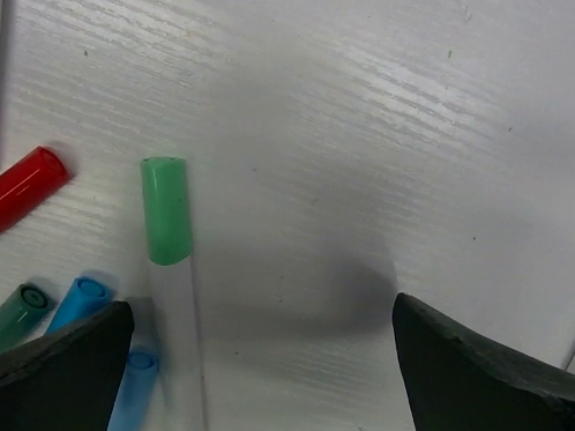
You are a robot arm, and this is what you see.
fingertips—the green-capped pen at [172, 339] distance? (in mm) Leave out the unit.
31
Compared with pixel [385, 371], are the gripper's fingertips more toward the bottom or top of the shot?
top
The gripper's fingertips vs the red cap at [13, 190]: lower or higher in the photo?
lower
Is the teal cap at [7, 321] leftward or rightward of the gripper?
left
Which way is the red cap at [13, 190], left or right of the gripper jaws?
left
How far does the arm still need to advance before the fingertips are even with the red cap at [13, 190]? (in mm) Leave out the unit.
13
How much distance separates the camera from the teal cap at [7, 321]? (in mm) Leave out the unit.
140
